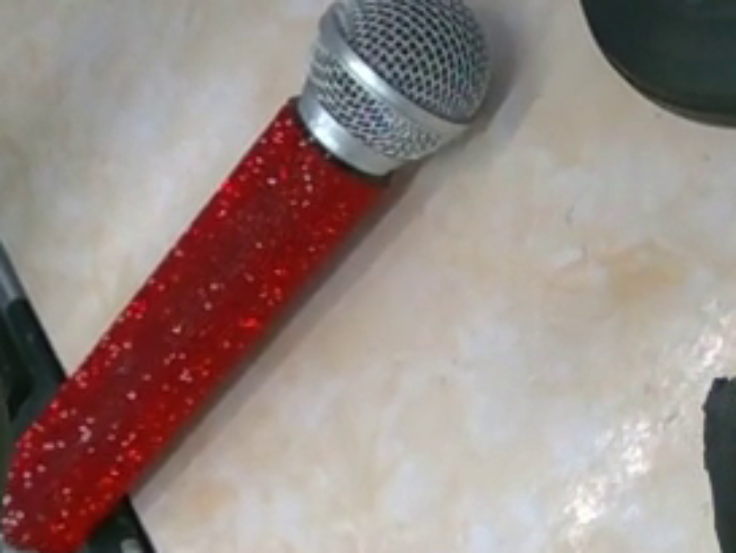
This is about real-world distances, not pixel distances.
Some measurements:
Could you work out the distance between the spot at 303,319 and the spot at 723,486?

24.0 centimetres.

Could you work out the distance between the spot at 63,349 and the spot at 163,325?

11.9 centimetres.

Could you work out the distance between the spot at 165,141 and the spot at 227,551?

16.4 centimetres.

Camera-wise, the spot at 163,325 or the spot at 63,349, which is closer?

The spot at 163,325.

